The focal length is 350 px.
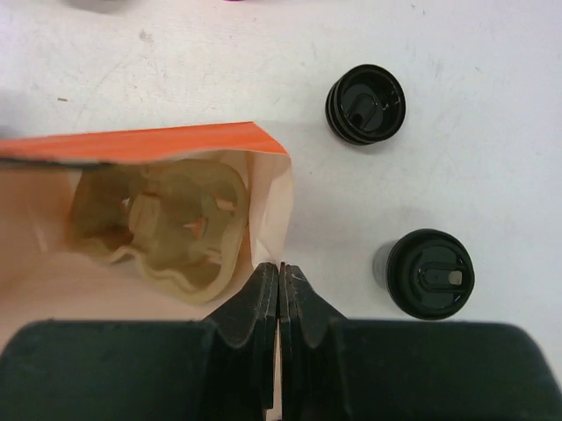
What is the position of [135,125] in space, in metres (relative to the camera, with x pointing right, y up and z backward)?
(-0.178, 0.104, -0.426)

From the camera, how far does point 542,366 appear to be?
0.03m

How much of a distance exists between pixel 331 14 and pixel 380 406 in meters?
0.50

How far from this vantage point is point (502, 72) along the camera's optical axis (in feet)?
1.50

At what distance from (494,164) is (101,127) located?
0.50m

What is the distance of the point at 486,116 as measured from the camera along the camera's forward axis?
45.2 centimetres

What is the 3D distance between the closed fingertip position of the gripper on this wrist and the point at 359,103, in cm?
30.8

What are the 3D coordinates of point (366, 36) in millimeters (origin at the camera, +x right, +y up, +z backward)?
(114, 227, -449)

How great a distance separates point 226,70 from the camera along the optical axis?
17.17 inches

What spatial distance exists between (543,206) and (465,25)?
0.26 meters

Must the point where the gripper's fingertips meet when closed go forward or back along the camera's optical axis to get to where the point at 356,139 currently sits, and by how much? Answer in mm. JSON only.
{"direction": "forward", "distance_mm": 246}

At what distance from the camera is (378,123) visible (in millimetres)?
412

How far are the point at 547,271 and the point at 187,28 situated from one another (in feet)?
1.84

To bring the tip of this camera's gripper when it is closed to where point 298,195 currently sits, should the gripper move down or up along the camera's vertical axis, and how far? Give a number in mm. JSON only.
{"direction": "up", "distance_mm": 37}

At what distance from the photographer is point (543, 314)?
440 mm

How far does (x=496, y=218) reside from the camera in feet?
1.46

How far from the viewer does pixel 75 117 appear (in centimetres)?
42.2

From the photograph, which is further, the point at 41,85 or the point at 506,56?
the point at 506,56

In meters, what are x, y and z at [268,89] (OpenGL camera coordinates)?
(-0.014, 0.152, -0.438)

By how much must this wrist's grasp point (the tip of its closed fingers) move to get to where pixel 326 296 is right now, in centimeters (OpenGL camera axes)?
(6.1, -8.9, -27.7)

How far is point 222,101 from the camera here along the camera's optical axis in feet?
1.42

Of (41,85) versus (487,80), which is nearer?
(41,85)

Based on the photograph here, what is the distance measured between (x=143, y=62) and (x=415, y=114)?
35.3 cm

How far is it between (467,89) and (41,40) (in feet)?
1.80
